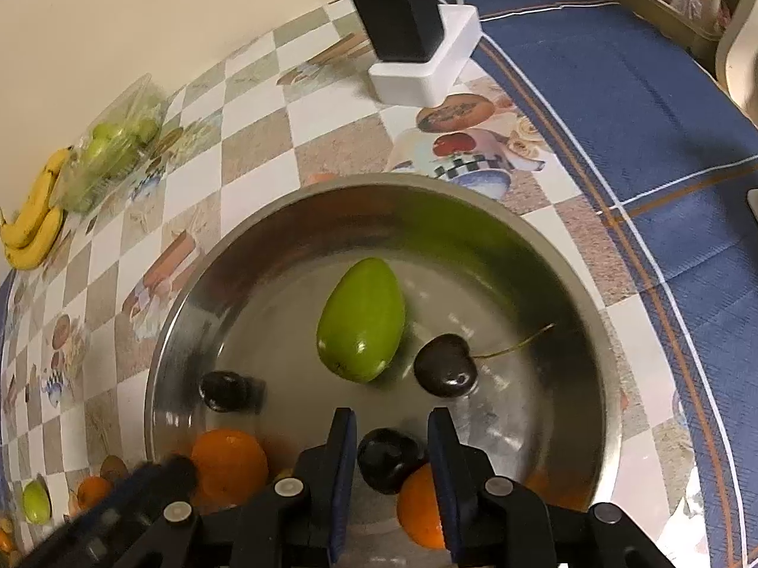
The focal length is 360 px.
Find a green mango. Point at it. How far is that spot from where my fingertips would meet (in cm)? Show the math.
Where the fingertips would meet: pixel (390, 426), depth ≈ 12.9 cm
Green mango: pixel (363, 329), depth ≈ 14.9 cm
Ahead = object depth − fingertip depth = 14.9 − 12.9 = 2.0 cm
Right of the fingertips ≈ -1.1 cm
Down from the fingertips ≈ -3.5 cm
Straight-line distance = √(ahead² + right² + down²) = √(2.0² + (-1.1)² + (-3.5)²) = 4.2 cm
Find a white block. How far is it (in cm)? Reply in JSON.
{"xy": [412, 84], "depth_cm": 20.1}
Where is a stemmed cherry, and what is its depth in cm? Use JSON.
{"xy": [446, 367], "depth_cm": 14.9}
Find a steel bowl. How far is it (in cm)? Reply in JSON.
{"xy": [579, 334], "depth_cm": 12.8}
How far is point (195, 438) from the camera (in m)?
0.19
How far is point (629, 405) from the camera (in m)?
0.14
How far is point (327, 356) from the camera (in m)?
0.16
